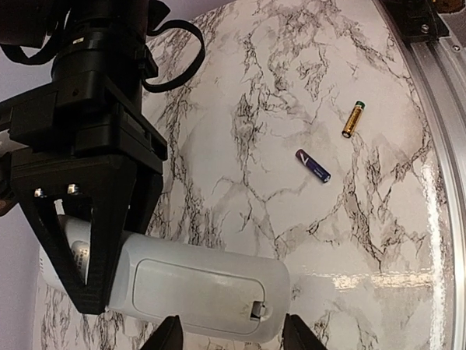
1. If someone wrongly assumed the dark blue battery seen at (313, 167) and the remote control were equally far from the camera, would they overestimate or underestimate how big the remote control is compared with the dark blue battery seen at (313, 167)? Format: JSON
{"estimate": "overestimate"}
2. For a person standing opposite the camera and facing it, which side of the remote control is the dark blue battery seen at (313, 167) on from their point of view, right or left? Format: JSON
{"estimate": "left"}
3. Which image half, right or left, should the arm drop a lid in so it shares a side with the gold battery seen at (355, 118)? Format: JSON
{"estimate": "right"}
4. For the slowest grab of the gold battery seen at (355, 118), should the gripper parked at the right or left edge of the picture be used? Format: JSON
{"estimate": "left"}
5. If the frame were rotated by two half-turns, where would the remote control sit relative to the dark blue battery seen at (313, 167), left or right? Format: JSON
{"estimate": "left"}
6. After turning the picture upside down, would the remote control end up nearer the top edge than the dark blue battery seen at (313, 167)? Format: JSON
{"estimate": "yes"}
